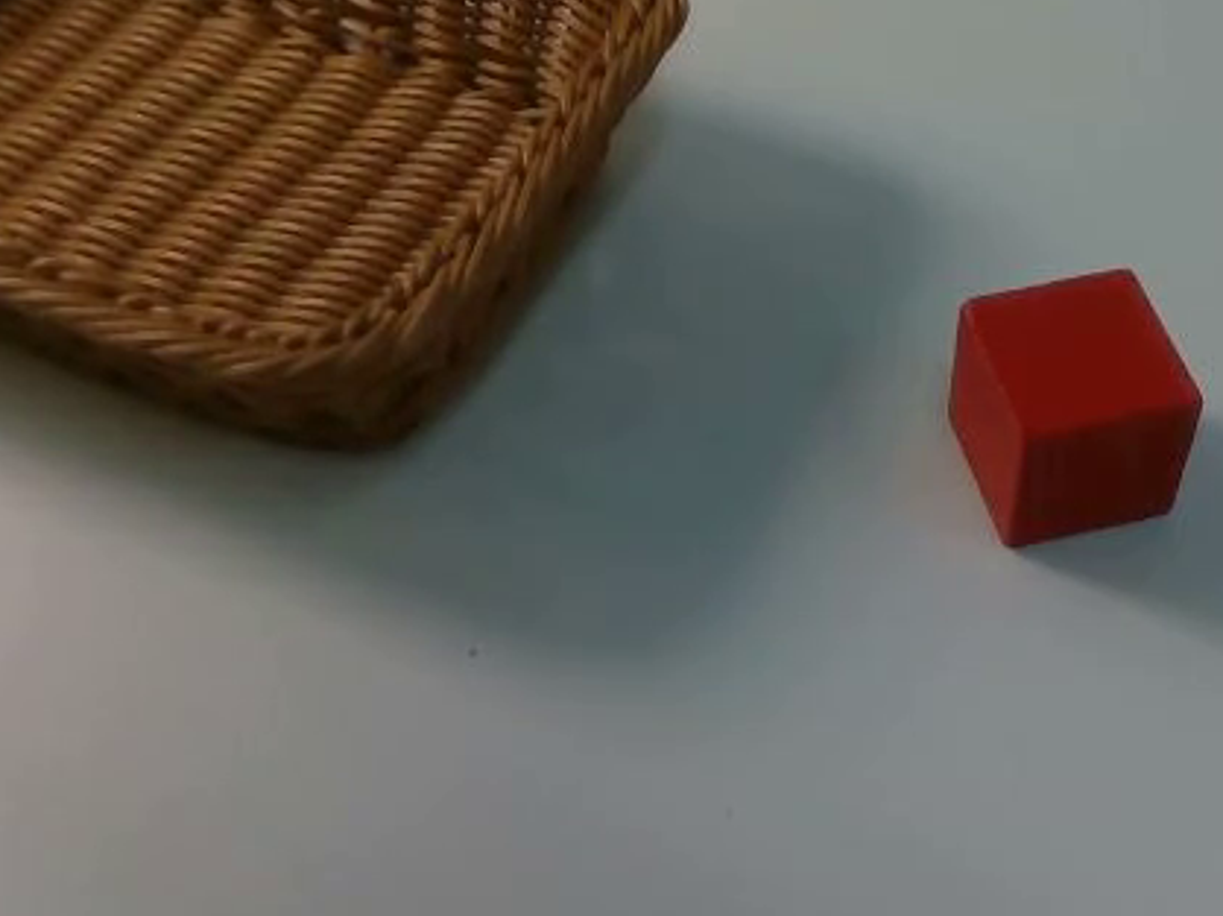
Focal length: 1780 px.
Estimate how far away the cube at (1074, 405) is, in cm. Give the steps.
Physical span ~ 6.8 cm
Opposite edges: (1048, 281), (1101, 527)
Span in pixels = sqrt((1101 - 1048)**2 + (527 - 281)**2) = 252 px
Distance = focal length * physical span / span in pixels = 1780 * 6.8 / 252 = 48.0 cm
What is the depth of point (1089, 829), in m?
0.430
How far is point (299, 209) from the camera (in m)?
0.542
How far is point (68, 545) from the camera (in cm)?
47.7
